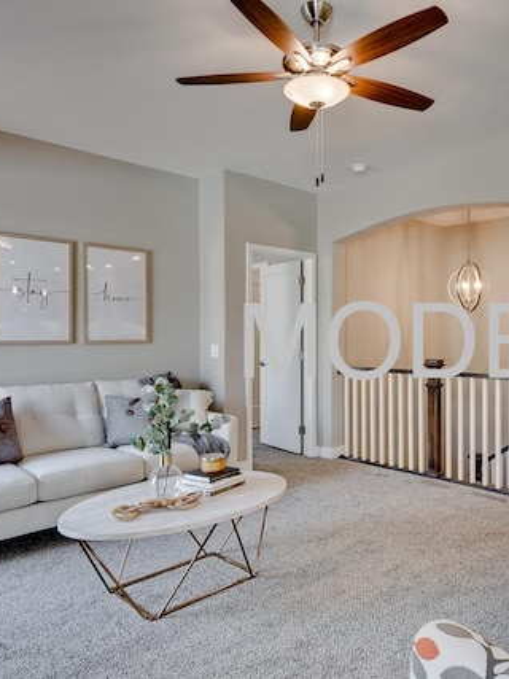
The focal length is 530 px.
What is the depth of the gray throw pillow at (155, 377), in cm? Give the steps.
Edges: (137, 380), (181, 383)
Real span ≈ 36.8 cm
Apparent span = √((181 − 137)² + (383 − 380)²) = 44 px
Depth = focal length × real span ÷ apparent span = 530 × 36.8 ÷ 44 = 443.3 cm
